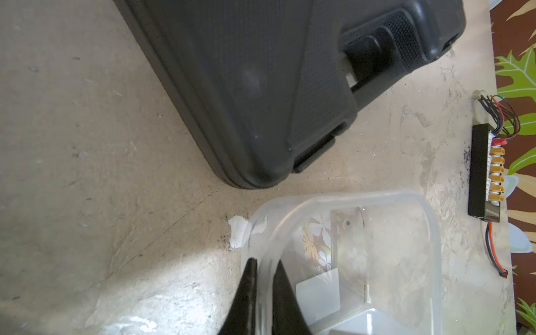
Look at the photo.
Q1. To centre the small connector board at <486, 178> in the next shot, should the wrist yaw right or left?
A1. Right.

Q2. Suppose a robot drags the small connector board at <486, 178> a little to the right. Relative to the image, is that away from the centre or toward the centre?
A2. Away from the centre.

